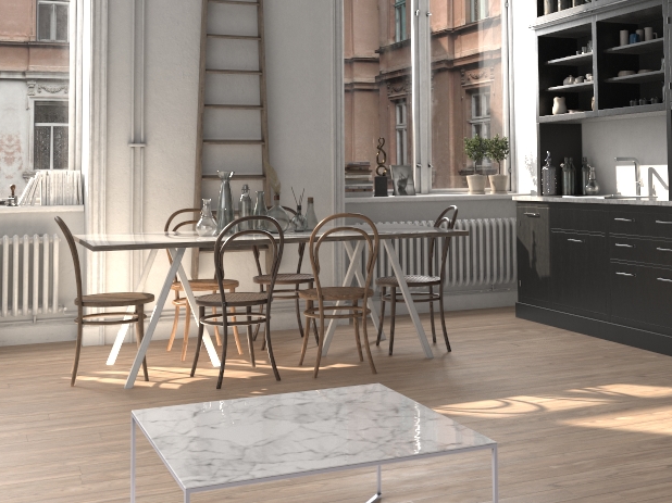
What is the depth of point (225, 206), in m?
5.949
